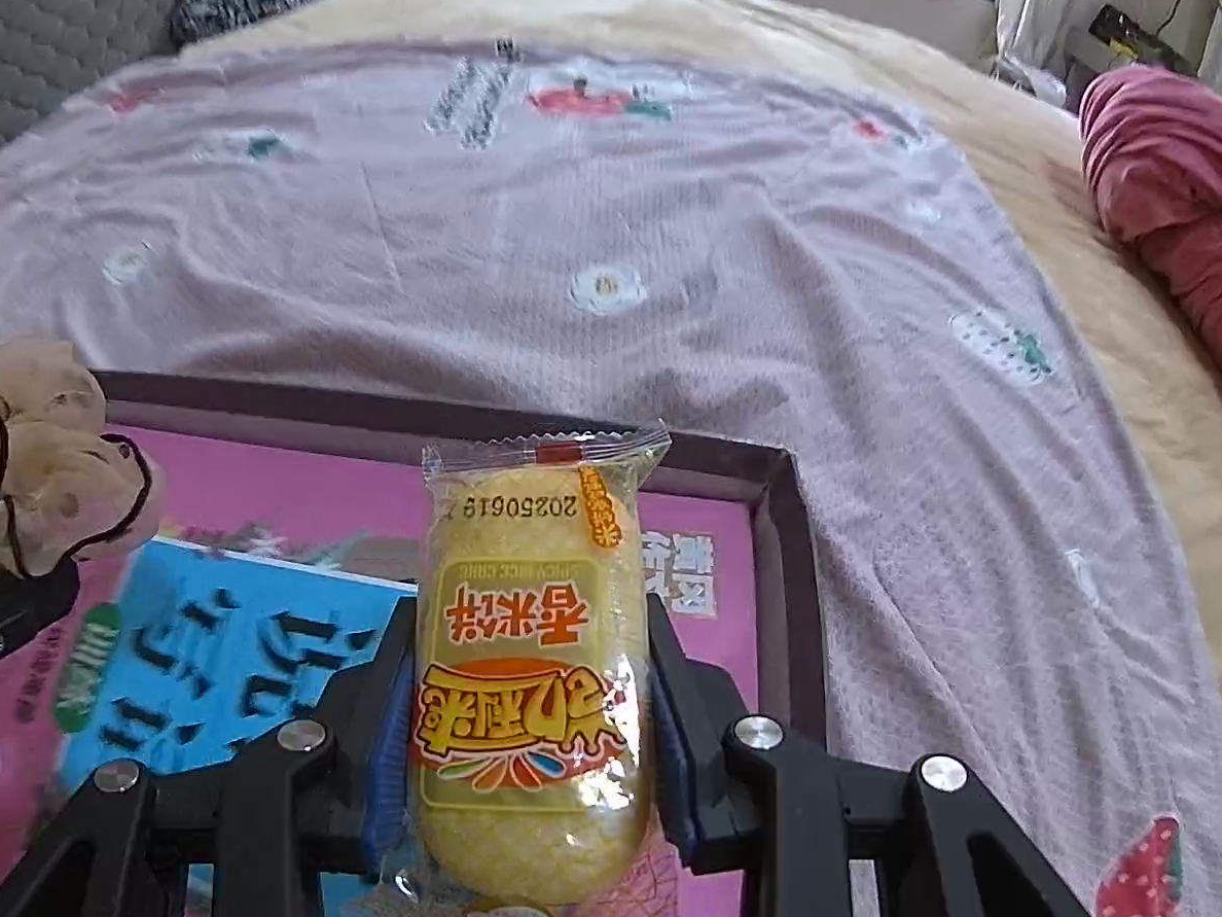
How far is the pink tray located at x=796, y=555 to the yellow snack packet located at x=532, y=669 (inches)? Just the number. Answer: 5.0
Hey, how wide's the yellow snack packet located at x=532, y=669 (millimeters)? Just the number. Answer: 37
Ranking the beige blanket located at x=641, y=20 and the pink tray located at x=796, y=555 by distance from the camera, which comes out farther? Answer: beige blanket
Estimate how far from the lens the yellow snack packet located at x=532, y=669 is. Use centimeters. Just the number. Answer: 9.3
